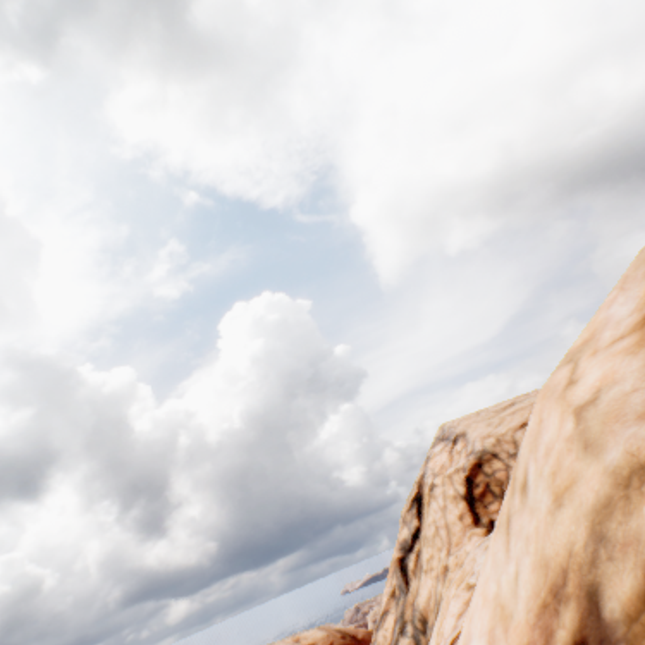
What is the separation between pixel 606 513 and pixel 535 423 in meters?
0.71

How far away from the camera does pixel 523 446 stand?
2294mm

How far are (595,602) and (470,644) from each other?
3.46 ft

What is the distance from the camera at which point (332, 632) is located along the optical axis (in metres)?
27.7

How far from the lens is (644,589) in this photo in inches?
50.4

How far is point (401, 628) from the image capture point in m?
19.7

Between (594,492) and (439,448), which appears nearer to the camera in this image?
(594,492)

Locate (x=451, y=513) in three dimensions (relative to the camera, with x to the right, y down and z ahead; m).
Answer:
(4.12, 6.46, 18.61)

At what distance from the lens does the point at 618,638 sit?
4.33 ft

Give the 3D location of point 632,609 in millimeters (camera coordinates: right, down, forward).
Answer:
(685, 657, 1301)

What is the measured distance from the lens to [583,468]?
1.72m

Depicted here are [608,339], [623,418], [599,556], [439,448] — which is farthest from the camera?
[439,448]

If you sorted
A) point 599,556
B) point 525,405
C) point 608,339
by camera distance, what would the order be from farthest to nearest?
point 525,405 → point 608,339 → point 599,556

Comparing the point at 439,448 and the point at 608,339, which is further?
the point at 439,448

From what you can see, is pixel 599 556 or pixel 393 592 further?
pixel 393 592

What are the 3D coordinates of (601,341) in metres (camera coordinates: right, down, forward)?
(0.98, 0.08, 2.12)

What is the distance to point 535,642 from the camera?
1.72 metres

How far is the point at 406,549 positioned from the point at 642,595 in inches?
849

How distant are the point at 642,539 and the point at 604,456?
312mm

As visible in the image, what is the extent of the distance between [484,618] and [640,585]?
110cm

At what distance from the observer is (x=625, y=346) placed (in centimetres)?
192

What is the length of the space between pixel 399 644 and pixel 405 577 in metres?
2.32

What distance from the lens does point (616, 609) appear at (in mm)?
1359
